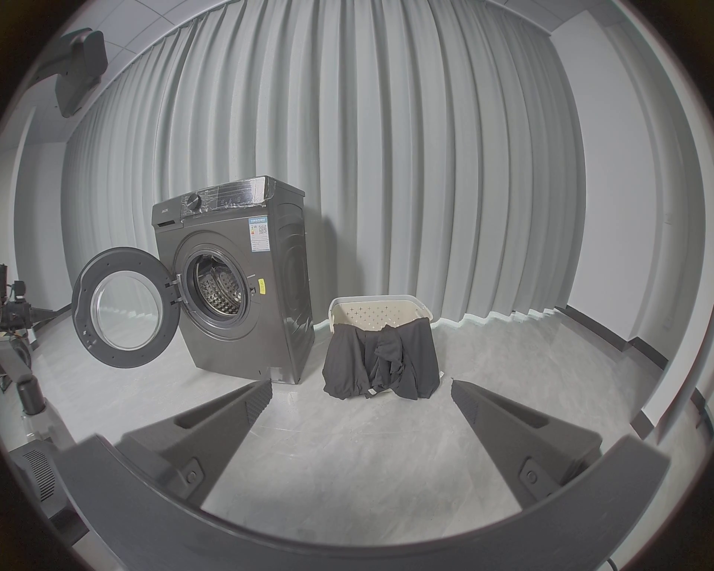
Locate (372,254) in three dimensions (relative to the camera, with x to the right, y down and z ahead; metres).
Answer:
(0.087, -0.183, 1.141)

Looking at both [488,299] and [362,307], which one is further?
[488,299]

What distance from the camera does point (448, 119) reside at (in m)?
0.846

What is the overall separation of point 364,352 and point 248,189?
2.140 ft

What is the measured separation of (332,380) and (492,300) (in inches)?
48.90

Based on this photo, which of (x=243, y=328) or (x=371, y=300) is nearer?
(x=243, y=328)

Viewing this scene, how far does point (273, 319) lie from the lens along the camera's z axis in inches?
26.27

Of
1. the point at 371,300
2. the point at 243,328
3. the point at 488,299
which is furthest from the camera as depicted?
the point at 488,299

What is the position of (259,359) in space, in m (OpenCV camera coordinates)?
(-0.415, 0.312, 0.735)

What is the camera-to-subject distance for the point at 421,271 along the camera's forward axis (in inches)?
47.64

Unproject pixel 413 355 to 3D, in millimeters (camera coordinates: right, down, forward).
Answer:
(196, 243, 639)

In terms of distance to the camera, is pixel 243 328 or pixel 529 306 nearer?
pixel 243 328

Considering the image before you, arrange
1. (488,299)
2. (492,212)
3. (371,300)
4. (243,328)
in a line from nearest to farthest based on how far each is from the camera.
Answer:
(243,328) → (371,300) → (492,212) → (488,299)

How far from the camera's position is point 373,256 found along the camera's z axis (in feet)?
3.731

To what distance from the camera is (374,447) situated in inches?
20.74

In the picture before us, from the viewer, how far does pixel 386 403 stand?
0.705m

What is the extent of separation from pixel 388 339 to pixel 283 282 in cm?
42.1

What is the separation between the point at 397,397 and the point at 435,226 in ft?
3.094

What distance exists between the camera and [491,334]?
1.113m

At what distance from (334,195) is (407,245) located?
0.503 m

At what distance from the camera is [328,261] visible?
3.854 feet

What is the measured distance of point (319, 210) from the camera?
1.095 m

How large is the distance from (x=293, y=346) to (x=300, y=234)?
0.502 meters
